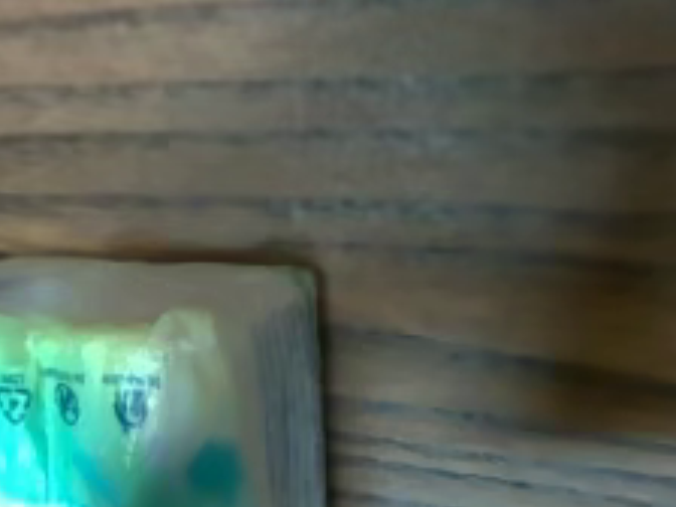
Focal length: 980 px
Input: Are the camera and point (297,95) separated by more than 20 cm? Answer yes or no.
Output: no
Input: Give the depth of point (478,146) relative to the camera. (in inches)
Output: I'd estimate 4.4 in.
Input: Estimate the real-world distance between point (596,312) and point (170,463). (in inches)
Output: 2.0 in or so.
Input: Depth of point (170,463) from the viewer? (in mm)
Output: Depth: 97 mm.
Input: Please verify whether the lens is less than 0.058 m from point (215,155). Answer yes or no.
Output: no
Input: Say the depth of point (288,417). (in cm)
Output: Approximately 11.1 cm.
